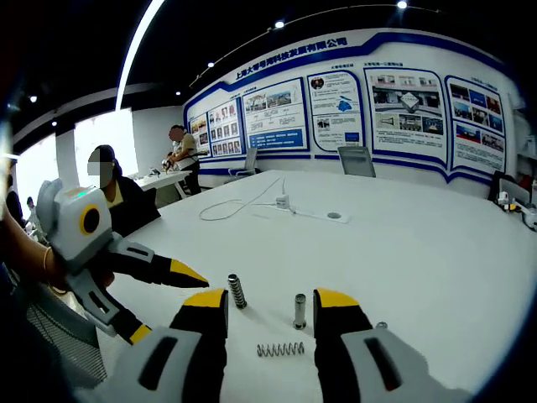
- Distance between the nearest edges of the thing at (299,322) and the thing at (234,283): 7.2 centimetres
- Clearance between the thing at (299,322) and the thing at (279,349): 2.2 centimetres
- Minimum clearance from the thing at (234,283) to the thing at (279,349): 6.9 centimetres
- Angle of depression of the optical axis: 19°
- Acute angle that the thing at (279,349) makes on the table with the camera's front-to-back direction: 88°
